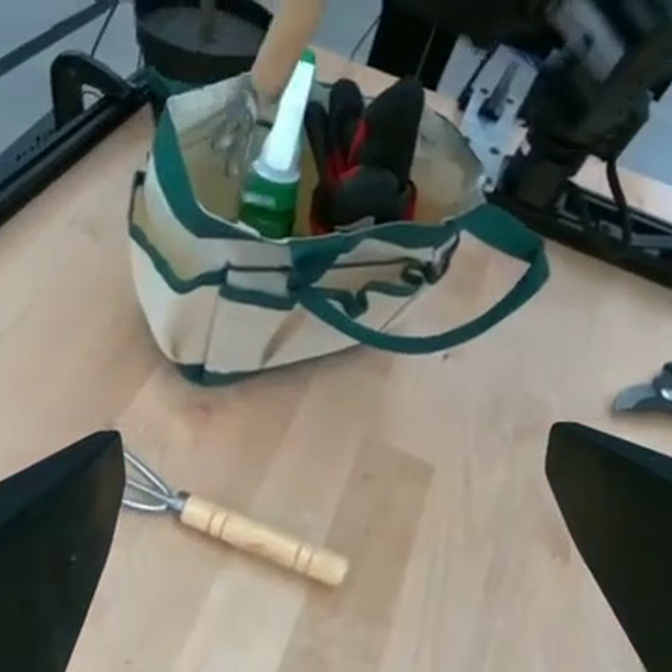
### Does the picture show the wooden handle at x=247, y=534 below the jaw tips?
Yes

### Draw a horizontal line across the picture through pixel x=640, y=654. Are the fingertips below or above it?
Above

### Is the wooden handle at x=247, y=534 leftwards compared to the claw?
Yes

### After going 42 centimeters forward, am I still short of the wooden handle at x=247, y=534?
No

